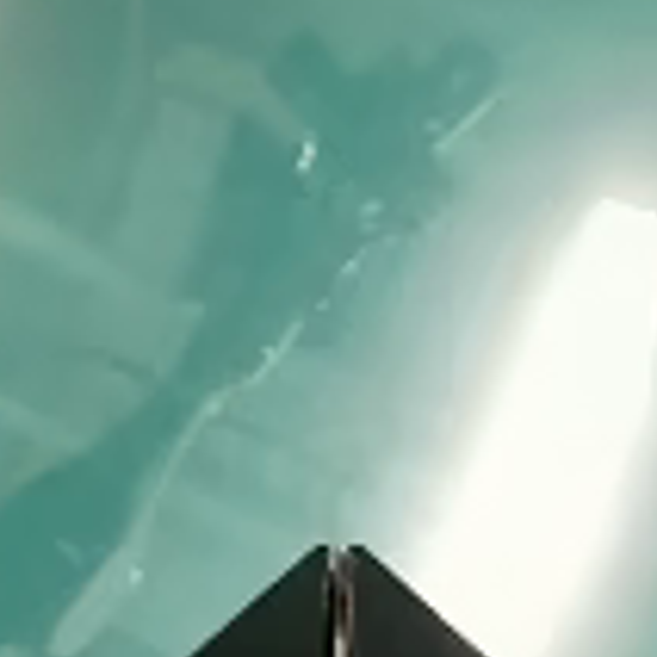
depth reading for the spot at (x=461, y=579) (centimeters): 44
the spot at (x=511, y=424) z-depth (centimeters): 44
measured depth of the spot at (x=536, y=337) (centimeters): 44
